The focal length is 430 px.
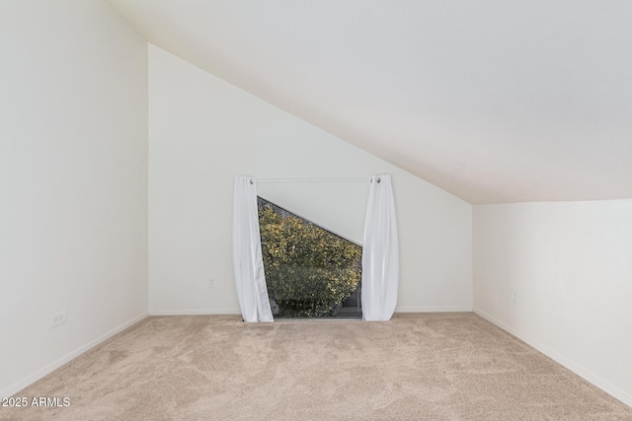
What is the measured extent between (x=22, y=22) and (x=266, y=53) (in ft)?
5.10

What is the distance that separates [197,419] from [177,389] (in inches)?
17.9

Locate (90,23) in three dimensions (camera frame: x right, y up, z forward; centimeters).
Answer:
(-187, 155, 353)

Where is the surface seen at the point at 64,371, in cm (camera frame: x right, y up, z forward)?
(-174, -112, 296)

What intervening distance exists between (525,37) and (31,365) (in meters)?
3.26

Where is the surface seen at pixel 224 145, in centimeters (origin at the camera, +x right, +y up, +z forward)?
(-101, 72, 472)

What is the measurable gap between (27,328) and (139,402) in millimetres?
958

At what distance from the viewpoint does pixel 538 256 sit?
3.36 meters

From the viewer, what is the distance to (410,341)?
11.8ft

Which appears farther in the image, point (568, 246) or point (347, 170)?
point (347, 170)

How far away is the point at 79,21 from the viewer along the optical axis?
3.38 metres

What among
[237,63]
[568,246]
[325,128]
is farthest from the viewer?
[325,128]

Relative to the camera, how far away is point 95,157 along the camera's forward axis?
3.60 metres

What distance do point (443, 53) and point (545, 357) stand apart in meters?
2.56

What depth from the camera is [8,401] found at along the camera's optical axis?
246 centimetres

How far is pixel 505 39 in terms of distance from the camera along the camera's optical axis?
1.31m

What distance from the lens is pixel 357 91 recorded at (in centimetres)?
262

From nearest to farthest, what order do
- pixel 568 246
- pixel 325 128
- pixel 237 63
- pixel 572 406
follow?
pixel 572 406, pixel 568 246, pixel 237 63, pixel 325 128

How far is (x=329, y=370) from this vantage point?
294 centimetres

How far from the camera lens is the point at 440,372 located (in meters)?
2.88

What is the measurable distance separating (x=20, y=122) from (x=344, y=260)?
3062mm

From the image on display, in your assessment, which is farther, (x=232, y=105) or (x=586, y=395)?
(x=232, y=105)

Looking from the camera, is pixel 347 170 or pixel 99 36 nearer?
pixel 99 36
